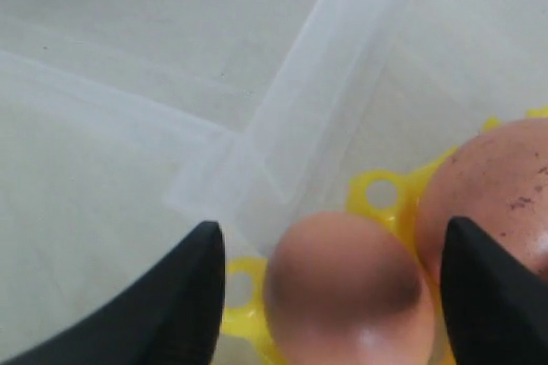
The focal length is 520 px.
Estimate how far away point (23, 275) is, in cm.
19.8
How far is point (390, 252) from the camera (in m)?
0.14
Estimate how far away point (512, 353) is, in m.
0.08
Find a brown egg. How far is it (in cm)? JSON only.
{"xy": [349, 309], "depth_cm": 12.4}
